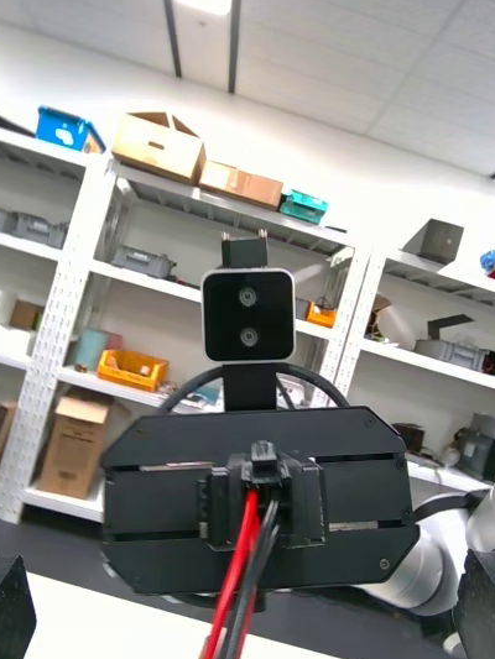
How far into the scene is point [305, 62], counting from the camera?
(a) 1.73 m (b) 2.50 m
(b)
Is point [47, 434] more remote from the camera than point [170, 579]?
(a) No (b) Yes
(b)
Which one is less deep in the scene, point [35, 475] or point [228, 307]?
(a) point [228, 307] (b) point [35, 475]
(a)
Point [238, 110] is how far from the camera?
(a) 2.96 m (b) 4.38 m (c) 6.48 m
(a)
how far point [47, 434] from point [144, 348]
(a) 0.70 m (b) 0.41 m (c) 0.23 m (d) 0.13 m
(a)
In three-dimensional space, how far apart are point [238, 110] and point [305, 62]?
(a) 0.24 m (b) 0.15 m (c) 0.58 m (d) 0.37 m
(c)
